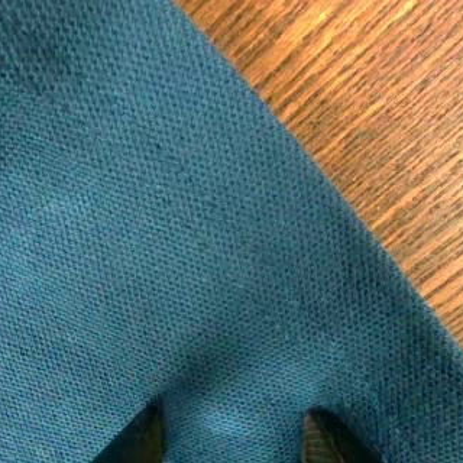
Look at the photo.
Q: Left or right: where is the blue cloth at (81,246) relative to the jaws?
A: left
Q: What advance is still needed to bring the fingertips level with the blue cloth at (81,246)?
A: 9 millimetres
